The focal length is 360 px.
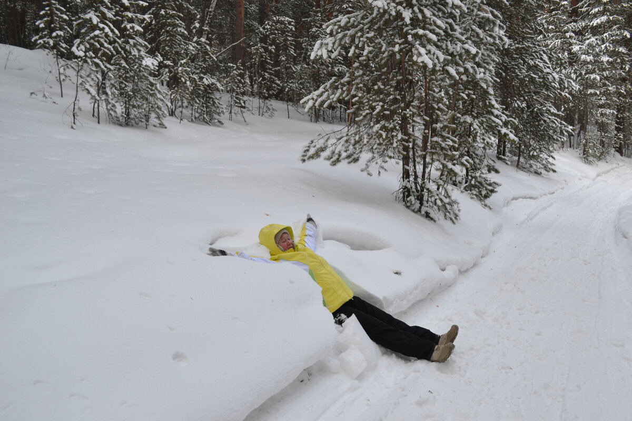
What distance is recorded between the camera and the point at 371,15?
19.6 feet

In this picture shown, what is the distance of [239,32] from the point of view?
17.3 meters

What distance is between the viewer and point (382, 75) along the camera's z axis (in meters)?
6.86

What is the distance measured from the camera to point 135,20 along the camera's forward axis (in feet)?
38.8

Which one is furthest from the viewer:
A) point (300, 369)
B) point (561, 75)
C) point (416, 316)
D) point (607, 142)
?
point (607, 142)

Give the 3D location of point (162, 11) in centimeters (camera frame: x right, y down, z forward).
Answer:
(-577, -747, 1352)

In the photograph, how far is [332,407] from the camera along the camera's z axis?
2668 mm

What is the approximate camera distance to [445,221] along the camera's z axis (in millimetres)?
7445

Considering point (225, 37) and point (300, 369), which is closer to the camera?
point (300, 369)

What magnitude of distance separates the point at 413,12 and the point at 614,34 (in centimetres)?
2301

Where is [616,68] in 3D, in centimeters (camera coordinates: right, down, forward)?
(1852, -875, 2217)

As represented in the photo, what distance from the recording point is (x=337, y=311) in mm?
3543

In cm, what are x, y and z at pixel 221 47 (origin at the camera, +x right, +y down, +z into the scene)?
(-718, -1249, 2747)

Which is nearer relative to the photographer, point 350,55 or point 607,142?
point 350,55

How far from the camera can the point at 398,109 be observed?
6.55 metres

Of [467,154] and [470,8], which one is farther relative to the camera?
[467,154]

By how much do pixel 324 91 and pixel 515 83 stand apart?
24.1 feet

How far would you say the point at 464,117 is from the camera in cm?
832

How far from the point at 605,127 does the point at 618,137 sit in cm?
421

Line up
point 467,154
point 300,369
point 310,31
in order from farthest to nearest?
point 310,31 > point 467,154 > point 300,369

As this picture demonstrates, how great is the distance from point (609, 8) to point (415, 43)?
2428 centimetres

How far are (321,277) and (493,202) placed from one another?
8503 mm

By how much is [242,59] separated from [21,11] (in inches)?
543
